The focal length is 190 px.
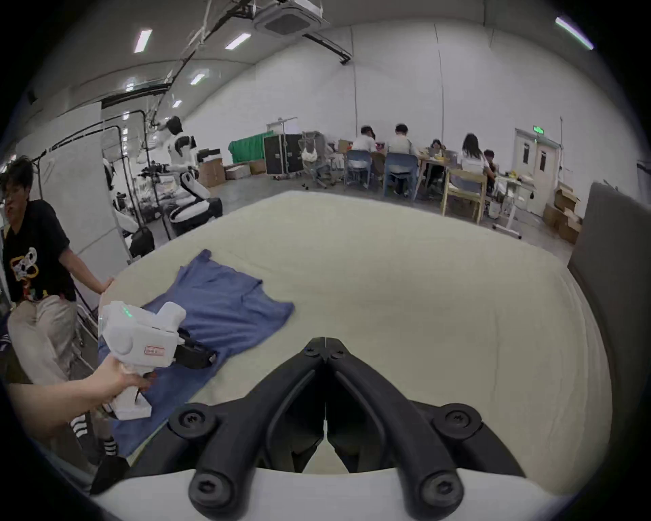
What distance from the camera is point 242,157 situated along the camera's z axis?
25.551 ft

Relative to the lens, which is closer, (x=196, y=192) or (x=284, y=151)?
(x=196, y=192)

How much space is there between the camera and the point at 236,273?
54.8cm

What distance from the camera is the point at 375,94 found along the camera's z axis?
13.680ft

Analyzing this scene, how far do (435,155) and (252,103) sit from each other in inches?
314.28

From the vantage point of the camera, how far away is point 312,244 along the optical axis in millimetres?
692

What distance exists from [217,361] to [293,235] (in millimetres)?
553

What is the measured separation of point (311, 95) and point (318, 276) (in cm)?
744.0

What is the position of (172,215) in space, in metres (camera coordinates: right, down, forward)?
(-1.988, -0.591, 1.959)

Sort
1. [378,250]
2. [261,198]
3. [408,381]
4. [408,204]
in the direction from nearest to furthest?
1. [408,381]
2. [378,250]
3. [408,204]
4. [261,198]

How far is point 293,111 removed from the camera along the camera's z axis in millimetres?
5843

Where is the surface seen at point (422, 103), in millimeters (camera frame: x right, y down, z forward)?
(2627, -4258, 3639)

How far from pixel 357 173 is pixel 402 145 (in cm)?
155.7

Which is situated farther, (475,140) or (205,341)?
(475,140)

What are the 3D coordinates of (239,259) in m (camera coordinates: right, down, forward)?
(-0.296, -0.005, 0.621)

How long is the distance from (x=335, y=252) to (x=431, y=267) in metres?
0.315

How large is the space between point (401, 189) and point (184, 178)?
3384mm

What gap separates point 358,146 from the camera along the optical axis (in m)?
2.919

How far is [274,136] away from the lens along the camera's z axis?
4.418 metres

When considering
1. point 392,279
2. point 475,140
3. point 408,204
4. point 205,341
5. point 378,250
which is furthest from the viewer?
point 408,204

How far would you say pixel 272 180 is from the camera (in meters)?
5.235

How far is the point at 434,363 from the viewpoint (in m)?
0.290

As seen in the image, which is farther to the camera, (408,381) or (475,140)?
(475,140)
